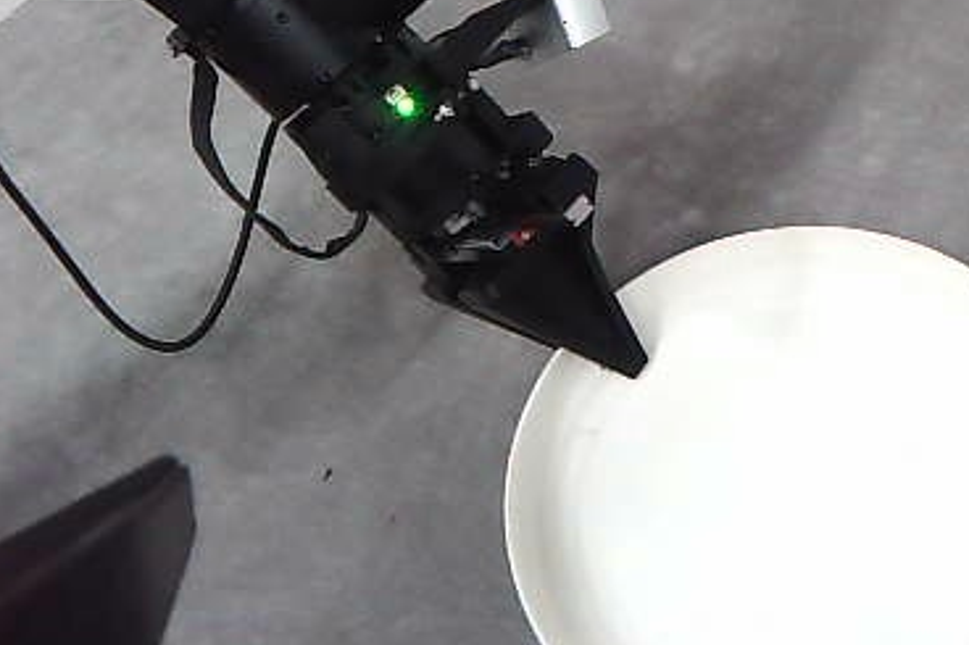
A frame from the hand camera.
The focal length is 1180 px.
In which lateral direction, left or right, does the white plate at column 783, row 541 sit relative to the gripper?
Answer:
right
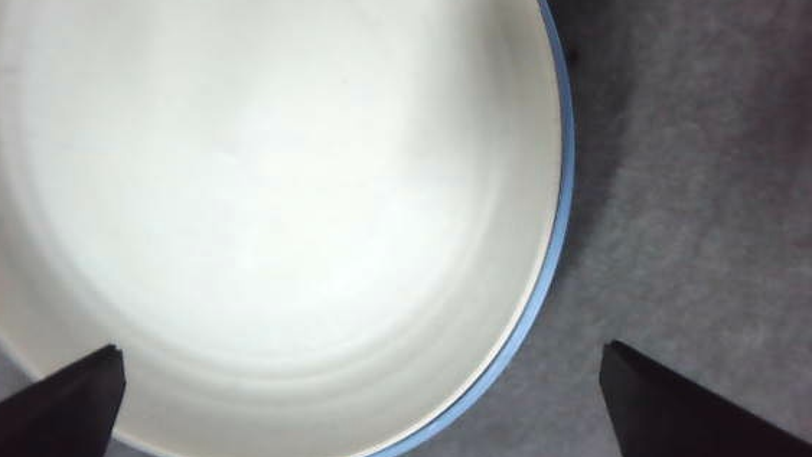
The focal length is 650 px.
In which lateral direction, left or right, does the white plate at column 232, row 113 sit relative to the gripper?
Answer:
left
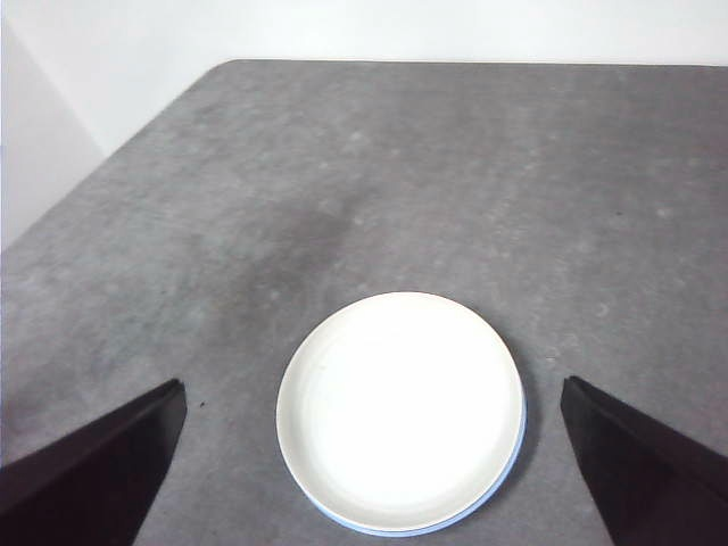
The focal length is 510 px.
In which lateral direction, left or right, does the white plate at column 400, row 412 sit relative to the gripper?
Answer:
right
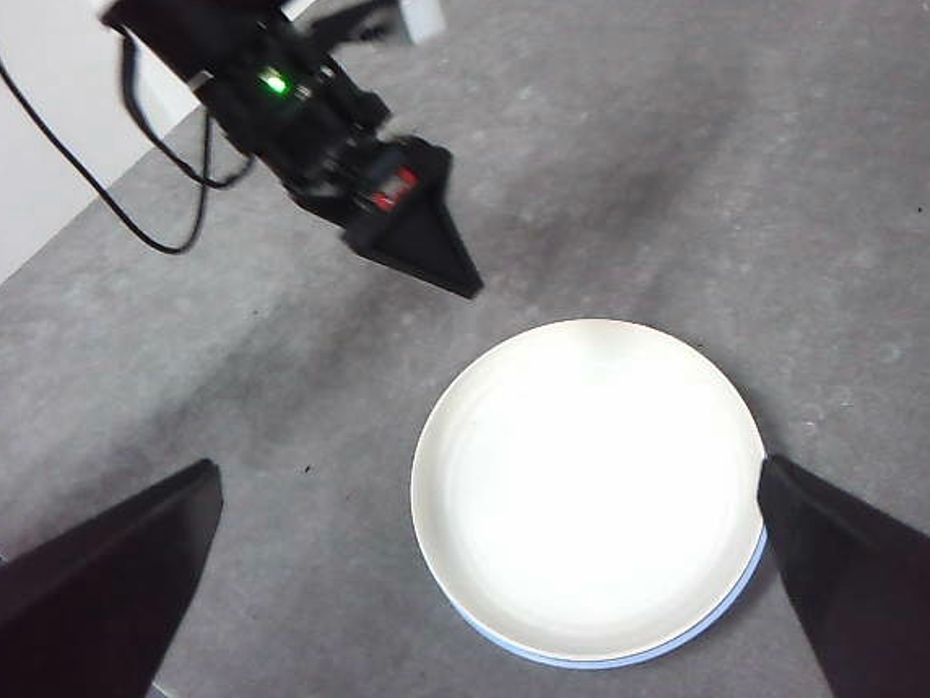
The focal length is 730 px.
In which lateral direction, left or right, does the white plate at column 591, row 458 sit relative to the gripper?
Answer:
right
